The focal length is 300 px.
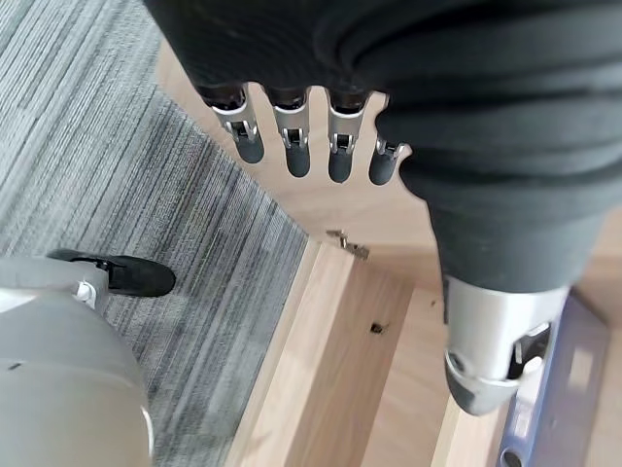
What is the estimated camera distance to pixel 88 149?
0.487 m

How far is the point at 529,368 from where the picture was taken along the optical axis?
0.231ft

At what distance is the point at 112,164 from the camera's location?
0.504 metres

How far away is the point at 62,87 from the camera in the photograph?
0.468 meters

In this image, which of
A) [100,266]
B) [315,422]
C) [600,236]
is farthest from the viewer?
[315,422]

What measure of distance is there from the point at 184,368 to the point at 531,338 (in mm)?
627

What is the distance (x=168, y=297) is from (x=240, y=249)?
158 mm

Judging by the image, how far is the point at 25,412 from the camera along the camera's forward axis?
0.164m

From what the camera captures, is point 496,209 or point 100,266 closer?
point 496,209

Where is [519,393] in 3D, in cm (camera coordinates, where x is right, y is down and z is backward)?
(22.9, 16.4, -35.1)

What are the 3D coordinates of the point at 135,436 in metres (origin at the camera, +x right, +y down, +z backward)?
(-0.121, 0.122, -0.200)

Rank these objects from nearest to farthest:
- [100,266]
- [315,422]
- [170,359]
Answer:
[100,266]
[170,359]
[315,422]

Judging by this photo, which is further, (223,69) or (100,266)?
(100,266)

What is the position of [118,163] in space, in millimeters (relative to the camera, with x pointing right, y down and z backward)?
(-336, -144, -508)

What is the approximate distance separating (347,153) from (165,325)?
1.729ft

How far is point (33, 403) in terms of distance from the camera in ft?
0.556

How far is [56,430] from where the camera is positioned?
0.543ft

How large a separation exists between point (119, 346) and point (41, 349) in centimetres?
5.4

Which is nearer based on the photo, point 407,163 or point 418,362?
point 407,163

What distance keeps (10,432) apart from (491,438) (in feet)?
1.296

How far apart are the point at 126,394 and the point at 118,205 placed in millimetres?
401

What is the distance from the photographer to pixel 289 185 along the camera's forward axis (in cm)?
52.1

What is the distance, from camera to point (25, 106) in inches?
17.62
